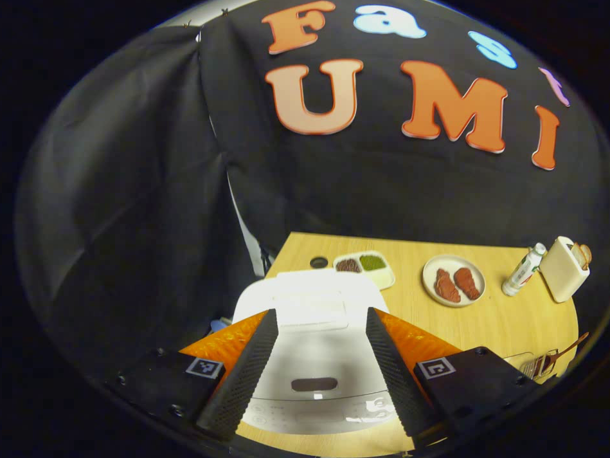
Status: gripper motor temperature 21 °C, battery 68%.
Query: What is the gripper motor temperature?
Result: 21 °C
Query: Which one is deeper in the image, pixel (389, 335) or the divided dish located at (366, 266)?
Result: The divided dish located at (366, 266)
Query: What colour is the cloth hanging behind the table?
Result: The cloth is black.
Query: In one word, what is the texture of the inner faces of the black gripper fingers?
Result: Ridged
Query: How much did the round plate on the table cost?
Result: Can't tell from a photo.
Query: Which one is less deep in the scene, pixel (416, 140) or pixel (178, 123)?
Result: Pixel (416, 140)
